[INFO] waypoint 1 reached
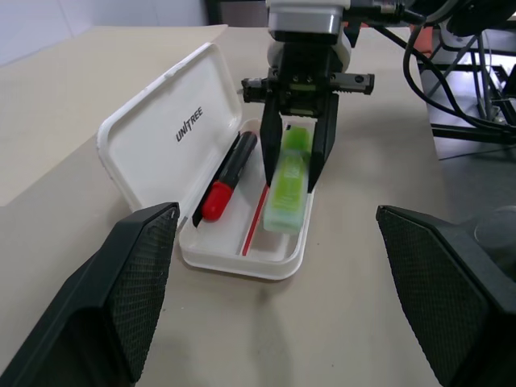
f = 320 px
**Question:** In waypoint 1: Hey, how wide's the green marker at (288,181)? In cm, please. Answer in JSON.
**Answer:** {"estimate_cm": 2.5}

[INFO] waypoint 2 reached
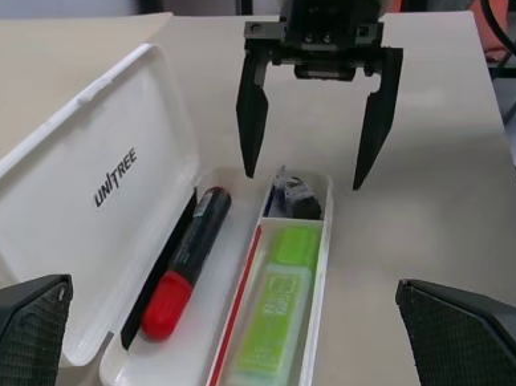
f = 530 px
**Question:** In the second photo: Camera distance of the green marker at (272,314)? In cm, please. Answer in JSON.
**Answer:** {"estimate_cm": 25.3}

